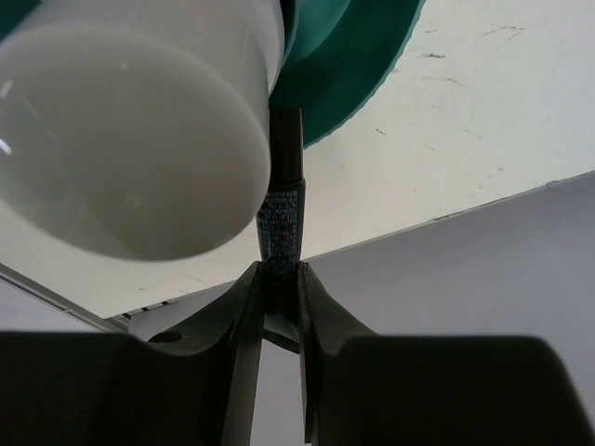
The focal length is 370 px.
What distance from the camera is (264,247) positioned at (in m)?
0.129

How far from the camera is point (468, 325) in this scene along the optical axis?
0.334m

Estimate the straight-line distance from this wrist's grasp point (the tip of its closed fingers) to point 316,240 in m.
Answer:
0.211

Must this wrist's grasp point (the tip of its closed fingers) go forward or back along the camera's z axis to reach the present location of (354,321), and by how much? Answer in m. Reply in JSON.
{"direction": "back", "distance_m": 0.063}

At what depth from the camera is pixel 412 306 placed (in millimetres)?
362

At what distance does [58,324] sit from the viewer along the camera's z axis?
1.396 feet

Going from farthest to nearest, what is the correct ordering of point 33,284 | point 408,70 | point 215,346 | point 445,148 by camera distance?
point 33,284 > point 445,148 > point 408,70 > point 215,346

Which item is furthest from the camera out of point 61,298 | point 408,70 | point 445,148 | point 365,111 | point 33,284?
point 61,298

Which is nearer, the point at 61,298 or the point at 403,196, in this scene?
the point at 403,196

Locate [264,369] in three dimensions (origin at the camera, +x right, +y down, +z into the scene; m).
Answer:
(-0.035, 0.149, 0.384)

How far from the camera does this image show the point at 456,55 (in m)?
0.228

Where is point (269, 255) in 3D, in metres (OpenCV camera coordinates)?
(-0.010, 0.010, 0.129)

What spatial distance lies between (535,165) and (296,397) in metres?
0.306

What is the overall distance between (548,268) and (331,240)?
0.203m

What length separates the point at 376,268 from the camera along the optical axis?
391 mm

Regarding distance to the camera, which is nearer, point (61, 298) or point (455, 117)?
point (455, 117)

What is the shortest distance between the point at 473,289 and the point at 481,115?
0.554 ft

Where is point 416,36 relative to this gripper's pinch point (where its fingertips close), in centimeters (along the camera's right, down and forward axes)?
(7.8, -13.1, 6.7)

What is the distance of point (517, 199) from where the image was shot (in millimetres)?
366

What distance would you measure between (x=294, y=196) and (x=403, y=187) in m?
0.216

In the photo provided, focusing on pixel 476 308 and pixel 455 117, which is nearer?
pixel 455 117

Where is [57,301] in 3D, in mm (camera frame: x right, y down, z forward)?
(-264, 80, 396)

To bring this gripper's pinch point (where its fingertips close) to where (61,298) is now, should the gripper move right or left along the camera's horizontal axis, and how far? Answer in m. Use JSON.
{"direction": "left", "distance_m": 0.253}

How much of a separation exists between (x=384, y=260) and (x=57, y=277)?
33.7 cm

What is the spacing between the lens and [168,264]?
14.26 inches

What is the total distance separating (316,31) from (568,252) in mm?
313

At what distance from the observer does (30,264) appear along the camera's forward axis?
0.343m
